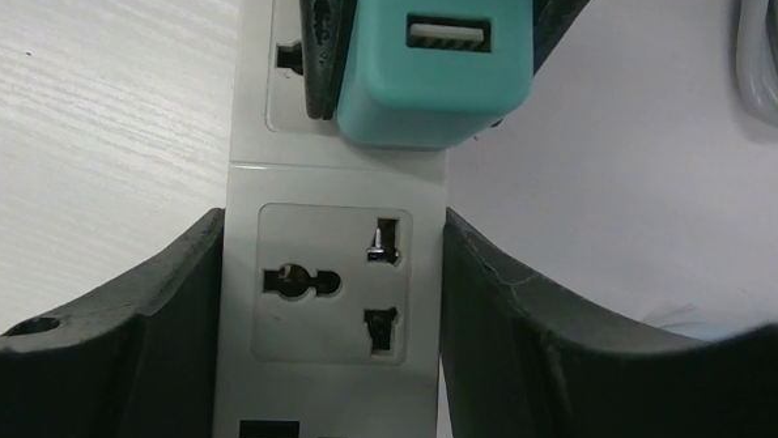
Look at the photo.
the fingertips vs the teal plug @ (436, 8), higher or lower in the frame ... lower
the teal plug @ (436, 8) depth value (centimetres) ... 8
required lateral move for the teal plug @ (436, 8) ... right
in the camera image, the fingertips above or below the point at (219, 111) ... below
